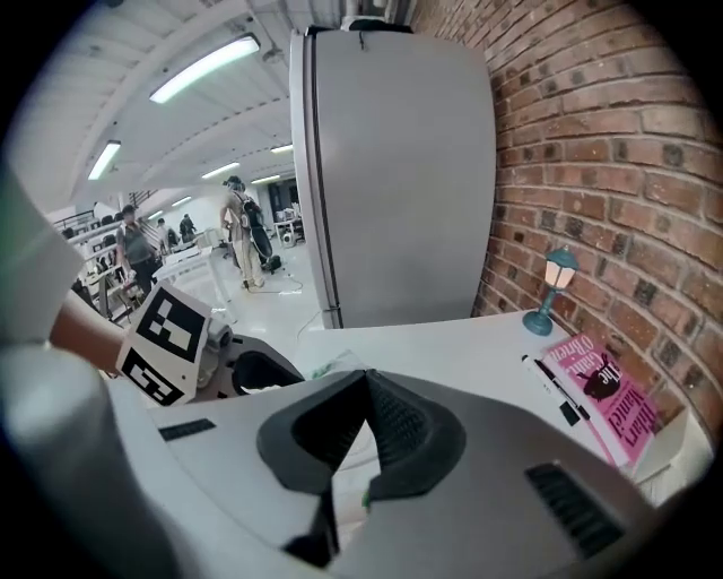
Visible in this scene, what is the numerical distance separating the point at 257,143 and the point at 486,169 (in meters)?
4.537

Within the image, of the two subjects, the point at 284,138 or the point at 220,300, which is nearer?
the point at 220,300

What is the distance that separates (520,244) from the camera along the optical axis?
1.295ft

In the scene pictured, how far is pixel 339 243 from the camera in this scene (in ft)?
1.478

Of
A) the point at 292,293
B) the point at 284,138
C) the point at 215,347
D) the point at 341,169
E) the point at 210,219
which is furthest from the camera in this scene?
the point at 210,219

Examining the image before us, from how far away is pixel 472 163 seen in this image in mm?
356

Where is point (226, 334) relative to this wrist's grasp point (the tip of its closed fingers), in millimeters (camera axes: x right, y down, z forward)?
(-136, -5, 39)

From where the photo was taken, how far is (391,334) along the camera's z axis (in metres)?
0.335

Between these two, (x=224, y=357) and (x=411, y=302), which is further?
(x=411, y=302)

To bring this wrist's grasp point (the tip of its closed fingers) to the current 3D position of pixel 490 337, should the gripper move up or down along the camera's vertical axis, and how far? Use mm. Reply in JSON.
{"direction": "down", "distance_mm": 48}

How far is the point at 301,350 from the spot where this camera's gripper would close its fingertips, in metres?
0.247

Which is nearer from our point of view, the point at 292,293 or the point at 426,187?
the point at 426,187

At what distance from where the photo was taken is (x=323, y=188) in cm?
38.7

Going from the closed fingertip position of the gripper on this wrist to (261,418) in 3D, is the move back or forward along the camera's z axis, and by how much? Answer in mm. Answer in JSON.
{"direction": "back", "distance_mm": 62}

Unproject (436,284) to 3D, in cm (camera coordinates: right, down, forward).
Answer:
(23.0, -1.0, 52.0)

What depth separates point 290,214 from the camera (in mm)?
3753

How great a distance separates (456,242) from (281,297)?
213.2cm

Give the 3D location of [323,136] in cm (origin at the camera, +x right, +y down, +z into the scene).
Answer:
(-9.7, -36.1, 32.4)

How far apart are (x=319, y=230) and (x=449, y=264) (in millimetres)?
391

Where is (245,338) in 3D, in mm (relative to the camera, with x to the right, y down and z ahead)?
(-149, 64, 185)

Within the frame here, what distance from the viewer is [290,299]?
2.071m

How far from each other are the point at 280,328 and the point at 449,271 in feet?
5.274

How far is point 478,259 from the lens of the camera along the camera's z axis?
48.6 cm

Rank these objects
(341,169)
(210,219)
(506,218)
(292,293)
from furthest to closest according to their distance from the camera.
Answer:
(210,219), (292,293), (506,218), (341,169)

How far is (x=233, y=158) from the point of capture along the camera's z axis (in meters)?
2.847

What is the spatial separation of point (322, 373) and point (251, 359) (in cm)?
9.8

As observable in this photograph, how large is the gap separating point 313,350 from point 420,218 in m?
0.410
